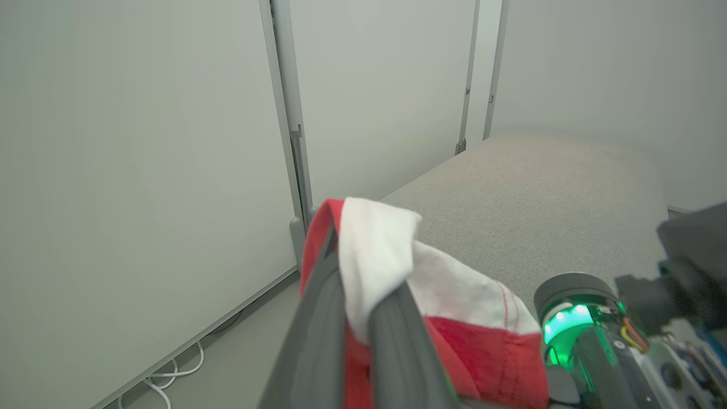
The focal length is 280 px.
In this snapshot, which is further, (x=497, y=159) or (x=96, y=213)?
(x=497, y=159)

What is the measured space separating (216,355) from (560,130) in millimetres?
1522

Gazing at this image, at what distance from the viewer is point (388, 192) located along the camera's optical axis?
117.5 cm

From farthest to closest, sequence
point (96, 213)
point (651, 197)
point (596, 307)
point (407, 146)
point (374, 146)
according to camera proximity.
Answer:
1. point (407, 146)
2. point (374, 146)
3. point (651, 197)
4. point (96, 213)
5. point (596, 307)

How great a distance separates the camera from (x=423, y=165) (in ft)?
4.396

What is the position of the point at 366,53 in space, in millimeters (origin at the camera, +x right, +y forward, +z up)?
(9, 849, 438)

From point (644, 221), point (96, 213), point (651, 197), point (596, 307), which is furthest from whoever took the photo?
point (651, 197)

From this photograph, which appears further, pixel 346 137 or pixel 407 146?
pixel 407 146

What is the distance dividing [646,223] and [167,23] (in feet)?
3.152

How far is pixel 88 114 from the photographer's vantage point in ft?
1.384

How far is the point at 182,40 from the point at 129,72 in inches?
4.38

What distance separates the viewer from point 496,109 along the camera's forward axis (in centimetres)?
139.1

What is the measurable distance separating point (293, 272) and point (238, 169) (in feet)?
1.498

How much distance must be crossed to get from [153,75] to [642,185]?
1091mm

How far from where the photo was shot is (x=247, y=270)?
739 millimetres

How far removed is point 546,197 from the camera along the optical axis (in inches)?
23.40

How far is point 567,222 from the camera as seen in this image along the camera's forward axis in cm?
51.2

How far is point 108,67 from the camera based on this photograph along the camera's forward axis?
0.426m

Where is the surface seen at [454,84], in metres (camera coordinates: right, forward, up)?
(0.436, 1.327, 0.534)

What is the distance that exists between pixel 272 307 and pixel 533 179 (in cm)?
80.2

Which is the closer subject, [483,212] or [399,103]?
[483,212]

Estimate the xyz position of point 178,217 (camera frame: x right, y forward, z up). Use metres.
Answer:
(-0.387, 0.569, -0.047)

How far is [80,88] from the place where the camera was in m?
0.406
